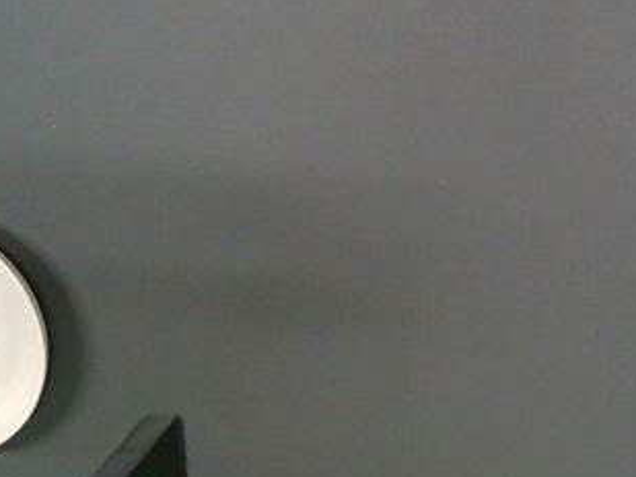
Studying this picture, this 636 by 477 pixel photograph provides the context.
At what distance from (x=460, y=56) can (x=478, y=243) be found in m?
0.130

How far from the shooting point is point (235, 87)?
55.9cm

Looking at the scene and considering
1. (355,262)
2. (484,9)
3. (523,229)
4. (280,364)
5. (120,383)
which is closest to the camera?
(484,9)

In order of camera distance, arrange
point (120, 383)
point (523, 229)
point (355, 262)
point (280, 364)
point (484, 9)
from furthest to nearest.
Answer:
point (120, 383), point (280, 364), point (355, 262), point (523, 229), point (484, 9)

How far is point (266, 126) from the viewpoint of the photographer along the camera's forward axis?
561 millimetres

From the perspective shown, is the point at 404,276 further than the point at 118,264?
No

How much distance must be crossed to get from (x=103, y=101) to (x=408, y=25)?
0.224m

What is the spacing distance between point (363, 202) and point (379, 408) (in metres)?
0.159

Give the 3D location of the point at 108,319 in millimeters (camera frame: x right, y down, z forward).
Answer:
(-154, 59, 642)

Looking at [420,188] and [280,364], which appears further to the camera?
[280,364]

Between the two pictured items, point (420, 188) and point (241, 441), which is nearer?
point (420, 188)

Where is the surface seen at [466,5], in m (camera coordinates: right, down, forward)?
(0.095, -0.152, 0.500)

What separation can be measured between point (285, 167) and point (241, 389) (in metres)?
0.178

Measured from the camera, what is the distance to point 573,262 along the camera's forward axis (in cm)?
53.5

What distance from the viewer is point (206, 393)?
64.0cm

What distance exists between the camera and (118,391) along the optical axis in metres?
0.660

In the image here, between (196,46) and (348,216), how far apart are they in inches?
6.18

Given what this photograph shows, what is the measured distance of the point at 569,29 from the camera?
0.487 m

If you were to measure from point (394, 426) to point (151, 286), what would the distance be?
8.19 inches

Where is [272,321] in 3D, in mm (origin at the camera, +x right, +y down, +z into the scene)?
(-31, 60, 607)

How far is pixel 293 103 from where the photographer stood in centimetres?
55.1

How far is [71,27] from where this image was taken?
57.6 cm

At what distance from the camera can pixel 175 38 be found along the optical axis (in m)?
0.559
